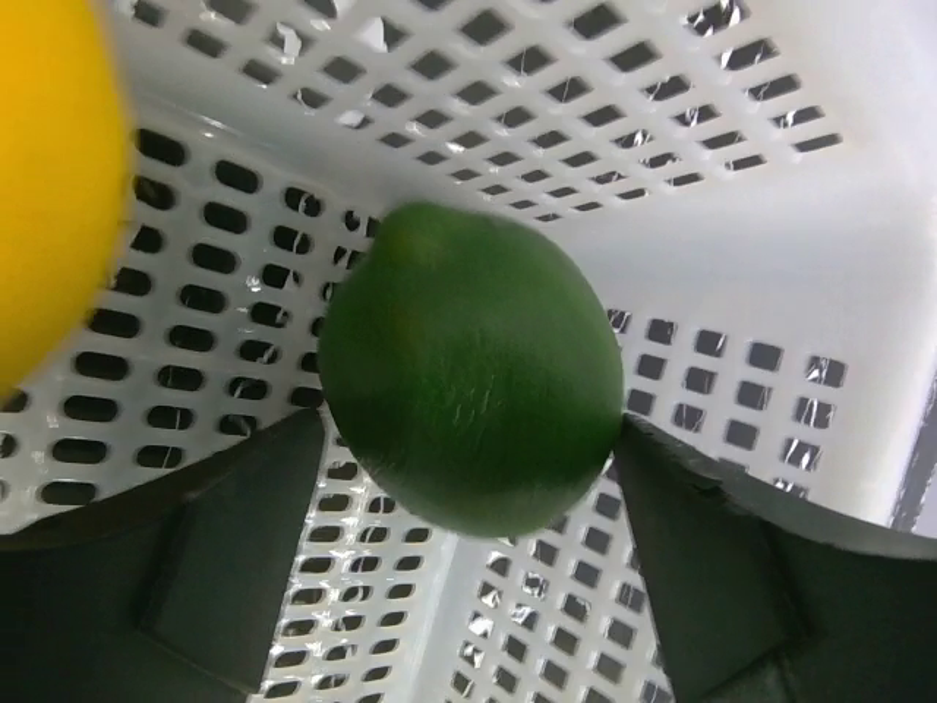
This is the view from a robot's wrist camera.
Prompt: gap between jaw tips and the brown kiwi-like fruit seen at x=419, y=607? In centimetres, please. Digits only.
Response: no brown kiwi-like fruit in this image

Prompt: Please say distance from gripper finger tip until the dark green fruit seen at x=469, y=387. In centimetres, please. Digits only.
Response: 4.6

